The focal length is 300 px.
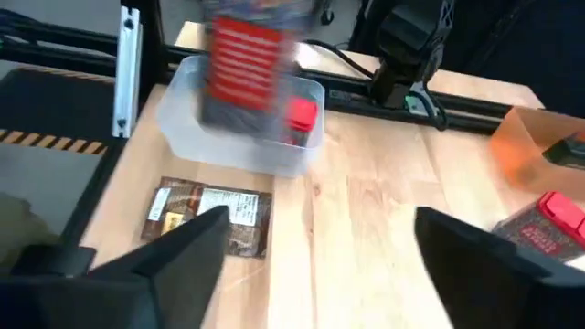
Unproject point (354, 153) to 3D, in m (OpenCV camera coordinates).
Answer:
(0.085, -0.017, 0.424)

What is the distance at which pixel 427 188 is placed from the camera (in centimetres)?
41.0

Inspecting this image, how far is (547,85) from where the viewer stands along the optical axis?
1106 mm

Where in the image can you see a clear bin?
[183,115]

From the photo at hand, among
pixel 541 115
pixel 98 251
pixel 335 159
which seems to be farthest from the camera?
pixel 541 115

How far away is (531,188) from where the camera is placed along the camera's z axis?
0.434m

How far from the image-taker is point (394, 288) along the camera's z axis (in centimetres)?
31.5

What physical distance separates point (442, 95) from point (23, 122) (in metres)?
1.667

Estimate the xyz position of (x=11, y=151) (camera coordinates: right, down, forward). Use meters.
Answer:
(-1.166, -0.062, 1.209)

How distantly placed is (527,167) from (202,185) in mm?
445

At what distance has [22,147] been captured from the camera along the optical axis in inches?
48.31

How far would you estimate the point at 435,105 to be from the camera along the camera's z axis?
490mm

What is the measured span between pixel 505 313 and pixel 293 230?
0.274m

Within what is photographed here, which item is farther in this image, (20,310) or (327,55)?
(327,55)

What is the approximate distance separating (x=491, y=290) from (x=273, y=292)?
24.7cm

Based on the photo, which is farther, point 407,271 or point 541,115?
point 541,115

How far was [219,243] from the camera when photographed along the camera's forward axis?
0.311ft

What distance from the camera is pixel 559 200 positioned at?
327mm
